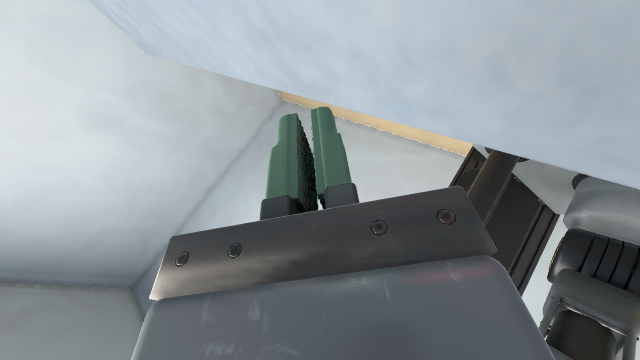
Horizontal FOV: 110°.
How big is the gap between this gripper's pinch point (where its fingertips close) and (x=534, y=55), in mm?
167

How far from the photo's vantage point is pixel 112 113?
174.0 cm

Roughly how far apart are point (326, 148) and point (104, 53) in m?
2.305

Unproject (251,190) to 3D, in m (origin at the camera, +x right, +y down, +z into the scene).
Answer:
(-0.714, 0.109, 2.347)

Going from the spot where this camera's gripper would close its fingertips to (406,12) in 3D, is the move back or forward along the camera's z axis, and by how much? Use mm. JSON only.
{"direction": "forward", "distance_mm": 54}

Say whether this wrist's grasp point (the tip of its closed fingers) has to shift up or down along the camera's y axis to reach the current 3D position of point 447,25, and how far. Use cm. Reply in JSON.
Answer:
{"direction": "up", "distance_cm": 9.4}

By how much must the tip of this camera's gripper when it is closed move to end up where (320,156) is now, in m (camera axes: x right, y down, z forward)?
(0.004, 0.015, -0.036)

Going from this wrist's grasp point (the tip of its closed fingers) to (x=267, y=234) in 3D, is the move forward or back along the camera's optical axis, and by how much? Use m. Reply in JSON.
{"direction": "back", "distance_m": 0.060}

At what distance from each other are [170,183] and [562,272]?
2.679 meters

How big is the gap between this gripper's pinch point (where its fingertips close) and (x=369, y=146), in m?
1.960

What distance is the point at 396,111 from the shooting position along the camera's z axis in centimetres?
29.7

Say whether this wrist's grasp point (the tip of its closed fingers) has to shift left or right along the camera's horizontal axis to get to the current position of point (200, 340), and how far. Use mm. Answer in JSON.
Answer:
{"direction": "left", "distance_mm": 25}

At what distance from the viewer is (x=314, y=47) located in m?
0.288

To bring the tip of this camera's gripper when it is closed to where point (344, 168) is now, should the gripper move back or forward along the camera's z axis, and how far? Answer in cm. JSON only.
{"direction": "back", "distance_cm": 4.3}

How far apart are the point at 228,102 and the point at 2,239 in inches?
76.15

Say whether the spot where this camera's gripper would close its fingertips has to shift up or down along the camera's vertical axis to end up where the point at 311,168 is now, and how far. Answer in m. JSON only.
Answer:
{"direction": "down", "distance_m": 0.018}

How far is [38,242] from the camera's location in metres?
1.726

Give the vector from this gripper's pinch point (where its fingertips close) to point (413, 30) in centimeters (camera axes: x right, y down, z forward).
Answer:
(8.4, -10.3, 6.3)

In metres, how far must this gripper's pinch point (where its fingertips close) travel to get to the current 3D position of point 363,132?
2.072

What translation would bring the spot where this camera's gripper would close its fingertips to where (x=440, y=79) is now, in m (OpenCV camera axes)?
(0.120, -0.072, 0.088)
